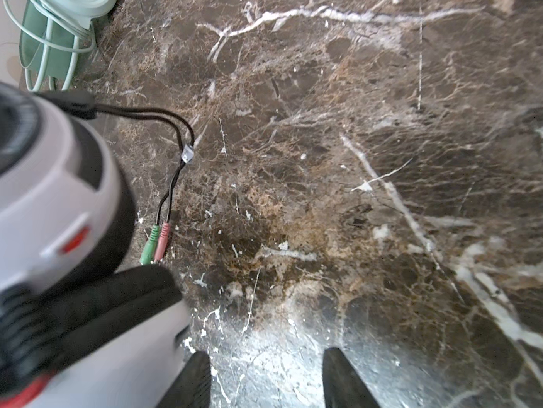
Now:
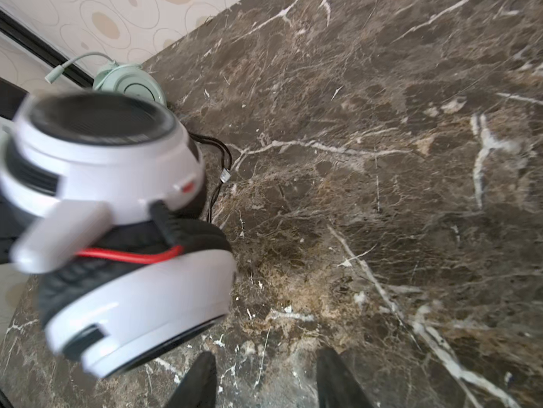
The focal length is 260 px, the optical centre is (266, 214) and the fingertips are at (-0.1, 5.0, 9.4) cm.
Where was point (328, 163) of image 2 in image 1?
[346, 41]
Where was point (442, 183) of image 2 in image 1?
[530, 58]
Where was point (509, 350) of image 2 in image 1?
out of view
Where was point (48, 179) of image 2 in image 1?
out of view
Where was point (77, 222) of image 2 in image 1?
out of view
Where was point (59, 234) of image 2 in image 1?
out of view
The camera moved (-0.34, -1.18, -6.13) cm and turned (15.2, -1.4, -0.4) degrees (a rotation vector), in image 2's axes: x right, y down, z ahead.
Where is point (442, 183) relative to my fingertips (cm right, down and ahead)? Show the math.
Match in image 1: (530, 58)
Lens distortion: small
Corrected for the turn = (530, 58) rotated by (-15.2, 1.4, 0.4) degrees = (514, 140)
Parallax in x = 514 - 442 = 72 px
Pixels from centre = 514 - 266 = 248 px
Depth = (focal length · move right - pixels from centre · move ahead) / parallax = (260 · (-0.34) - 248 · (-6.13)) / 72 = (-88.4 - (-1520.24)) / 72 = 1431.84 / 72 = 19.9 cm
Right of the camera ≈ 13.5 cm
Down from the camera ≈ -2.2 cm
Offset = (right, down, depth) - fingertips = (13.5, -2.2, 19.9) - (-0.1, 5.0, 9.4) = (13.6, -7.2, 10.5) cm
Between the fingers? no
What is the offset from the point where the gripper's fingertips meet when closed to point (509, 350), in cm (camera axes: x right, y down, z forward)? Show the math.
Match in image 1: out of view, so can't triangulate
Depth ≈ 14.6 cm
Right of the camera ≈ 13.7 cm
Down from the camera ≈ 7.2 cm
Offset = (right, down, depth) - fingertips = (13.7, 7.2, 14.6) - (-0.1, 5.0, 9.4) = (13.8, 2.2, 5.2) cm
Between the fingers? no
